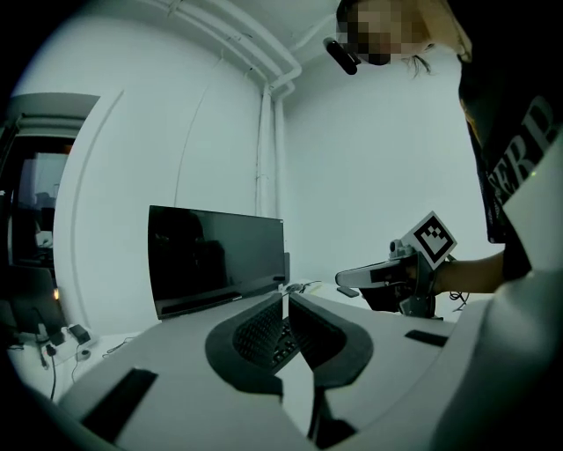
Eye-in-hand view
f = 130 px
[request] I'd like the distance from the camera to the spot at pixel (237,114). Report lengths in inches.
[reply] 33.8in
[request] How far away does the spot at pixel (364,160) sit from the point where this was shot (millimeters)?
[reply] 850mm
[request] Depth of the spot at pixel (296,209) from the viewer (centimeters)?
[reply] 118.8cm
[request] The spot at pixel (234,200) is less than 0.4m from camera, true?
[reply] nope
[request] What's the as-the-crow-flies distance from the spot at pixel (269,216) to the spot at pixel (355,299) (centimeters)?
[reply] 80.3cm
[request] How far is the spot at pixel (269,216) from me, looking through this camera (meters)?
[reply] 1.004m
